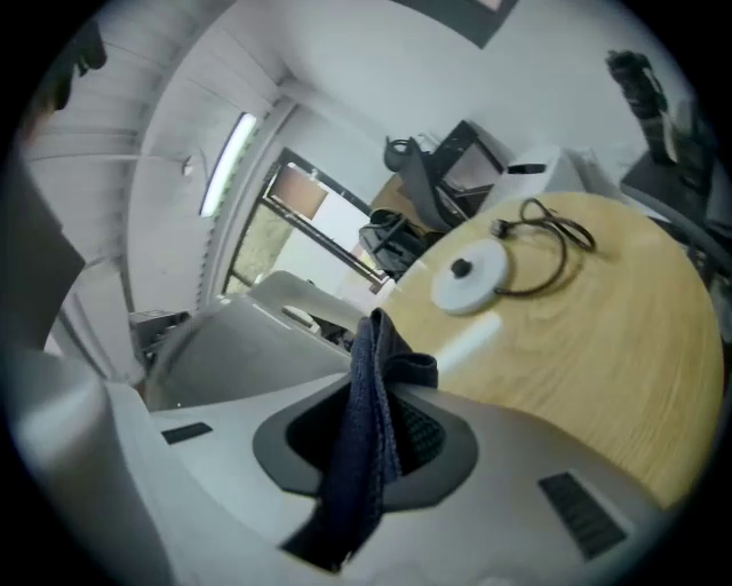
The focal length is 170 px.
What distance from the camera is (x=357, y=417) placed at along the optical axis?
74 mm

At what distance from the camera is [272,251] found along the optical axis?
9.110 ft

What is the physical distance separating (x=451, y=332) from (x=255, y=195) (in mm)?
3217

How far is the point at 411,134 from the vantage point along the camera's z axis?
1.281 meters

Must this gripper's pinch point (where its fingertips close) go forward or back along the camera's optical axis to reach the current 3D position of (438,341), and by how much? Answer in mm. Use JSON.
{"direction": "forward", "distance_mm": 137}

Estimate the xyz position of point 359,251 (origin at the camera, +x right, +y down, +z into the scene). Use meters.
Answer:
(-0.140, -0.616, 2.798)

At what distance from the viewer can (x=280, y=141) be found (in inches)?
71.93

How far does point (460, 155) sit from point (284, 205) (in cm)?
256.6

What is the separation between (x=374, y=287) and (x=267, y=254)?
2.029 metres

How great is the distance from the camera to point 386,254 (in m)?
0.968

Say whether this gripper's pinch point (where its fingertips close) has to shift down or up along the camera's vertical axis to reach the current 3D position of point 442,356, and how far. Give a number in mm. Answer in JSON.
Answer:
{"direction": "down", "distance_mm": 42}

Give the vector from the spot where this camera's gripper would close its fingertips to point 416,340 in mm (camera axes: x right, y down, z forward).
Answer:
(93, 38, 182)

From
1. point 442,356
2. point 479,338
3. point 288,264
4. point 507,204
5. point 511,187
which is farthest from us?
point 288,264

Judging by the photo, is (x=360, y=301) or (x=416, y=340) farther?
(x=360, y=301)

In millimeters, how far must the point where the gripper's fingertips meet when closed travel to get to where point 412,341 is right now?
215

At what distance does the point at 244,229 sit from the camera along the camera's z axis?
258.5 centimetres

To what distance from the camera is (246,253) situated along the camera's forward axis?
9.149 ft

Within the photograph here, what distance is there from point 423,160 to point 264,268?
10.277 ft

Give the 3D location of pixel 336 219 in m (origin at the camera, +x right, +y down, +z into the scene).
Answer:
(-0.492, -1.088, 2.566)

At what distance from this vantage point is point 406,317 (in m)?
0.363

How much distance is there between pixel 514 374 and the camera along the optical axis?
4.96 inches

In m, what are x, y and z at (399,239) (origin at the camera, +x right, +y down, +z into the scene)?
(0.154, -0.238, 0.813)

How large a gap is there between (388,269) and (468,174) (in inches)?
44.24

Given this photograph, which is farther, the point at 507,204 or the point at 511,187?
the point at 511,187

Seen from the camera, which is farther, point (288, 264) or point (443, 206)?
point (288, 264)

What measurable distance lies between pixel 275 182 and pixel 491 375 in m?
3.201

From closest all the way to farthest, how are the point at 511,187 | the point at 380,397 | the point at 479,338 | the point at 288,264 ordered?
the point at 380,397, the point at 479,338, the point at 511,187, the point at 288,264
